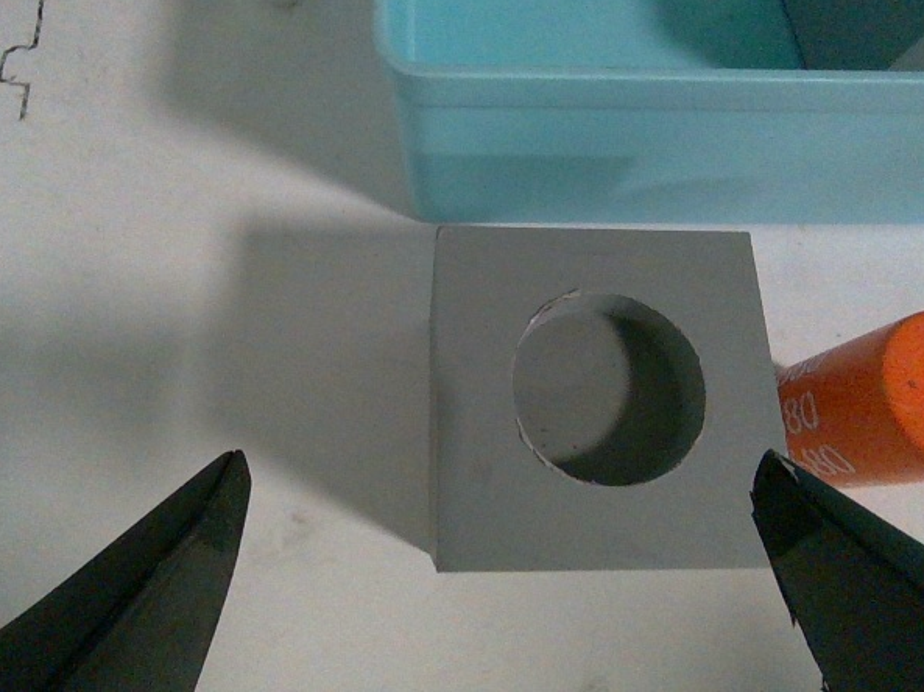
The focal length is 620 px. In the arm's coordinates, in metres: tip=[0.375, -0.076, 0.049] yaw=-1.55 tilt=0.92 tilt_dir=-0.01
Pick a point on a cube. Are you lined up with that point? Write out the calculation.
Cube: at (597, 396)
Spot straight below the gripper: (457, 496)
Error right in the image ~ 0.040 m
Error up in the image ~ 0.029 m
Image right, in the arm's axes = (cos(yaw), sin(yaw)) = (cos(-1.55), sin(-1.55)) = (0.021, -1.000)
Image up, in the arm's axes = (-sin(yaw), cos(yaw)) = (1.000, 0.021)
Move = error right * image right + error up * image up = 0.040 * (0.021, -1.000) + 0.029 * (1.000, 0.021) = (0.030, -0.039) m
New position = tip + move = (0.375, -0.076) + (0.030, -0.039) = (0.405, -0.115) m
Length of the move = sqrt(0.030**2 + (-0.039)**2) = 0.049 m
Lined up (within 0.02 m)? 0.049 >= 0.02, so no
